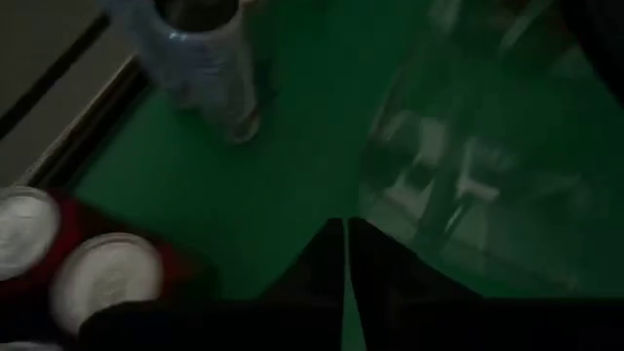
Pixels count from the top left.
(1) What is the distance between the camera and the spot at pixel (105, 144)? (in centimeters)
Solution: Around 34 cm.
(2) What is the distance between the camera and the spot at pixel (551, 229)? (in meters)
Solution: Around 0.32 m.
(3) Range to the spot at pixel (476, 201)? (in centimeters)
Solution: Around 33 cm.
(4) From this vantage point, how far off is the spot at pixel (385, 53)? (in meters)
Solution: Around 0.39 m.
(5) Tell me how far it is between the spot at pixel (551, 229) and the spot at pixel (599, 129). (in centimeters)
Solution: Around 15 cm.
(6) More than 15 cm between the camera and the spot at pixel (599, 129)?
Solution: Yep.
